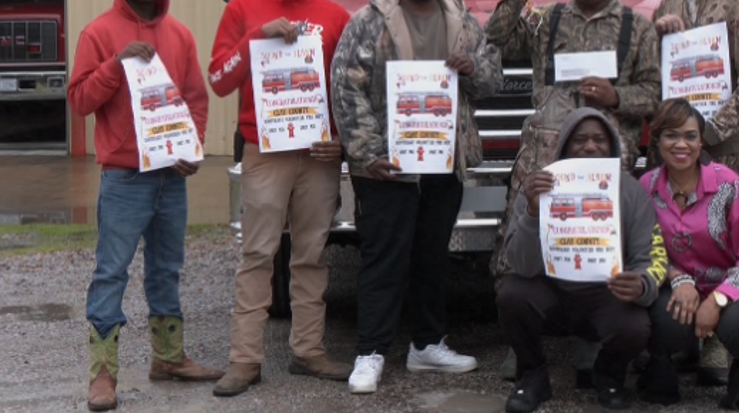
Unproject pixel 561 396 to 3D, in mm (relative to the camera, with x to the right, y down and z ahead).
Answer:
(798, 787, 5611)

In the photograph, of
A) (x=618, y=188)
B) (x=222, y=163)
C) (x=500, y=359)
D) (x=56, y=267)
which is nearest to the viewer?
(x=618, y=188)

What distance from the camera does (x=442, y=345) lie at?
238 inches

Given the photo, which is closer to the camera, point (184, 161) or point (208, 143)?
point (184, 161)

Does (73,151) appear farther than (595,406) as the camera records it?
Yes

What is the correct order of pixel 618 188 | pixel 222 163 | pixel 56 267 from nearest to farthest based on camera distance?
pixel 618 188, pixel 56 267, pixel 222 163

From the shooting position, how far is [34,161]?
47.9 ft

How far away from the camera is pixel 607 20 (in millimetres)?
5456

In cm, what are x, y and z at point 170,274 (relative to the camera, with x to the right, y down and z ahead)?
(-85, 29, 579)

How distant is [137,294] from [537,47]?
3419mm

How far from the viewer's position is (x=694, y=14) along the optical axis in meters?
5.56

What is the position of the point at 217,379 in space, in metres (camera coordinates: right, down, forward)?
(-0.66, 0.75, 5.93)

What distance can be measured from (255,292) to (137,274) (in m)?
3.06

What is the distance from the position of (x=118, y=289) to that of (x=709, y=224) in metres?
2.37

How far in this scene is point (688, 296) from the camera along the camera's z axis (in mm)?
5121

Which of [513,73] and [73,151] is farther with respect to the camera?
[73,151]

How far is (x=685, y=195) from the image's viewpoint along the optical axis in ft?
17.5

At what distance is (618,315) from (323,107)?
1.48m

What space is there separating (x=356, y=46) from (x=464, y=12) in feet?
1.56

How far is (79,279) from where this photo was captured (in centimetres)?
843

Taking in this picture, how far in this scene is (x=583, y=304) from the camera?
17.2 feet

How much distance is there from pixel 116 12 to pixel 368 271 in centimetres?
150

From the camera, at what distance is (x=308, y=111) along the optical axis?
5.58m
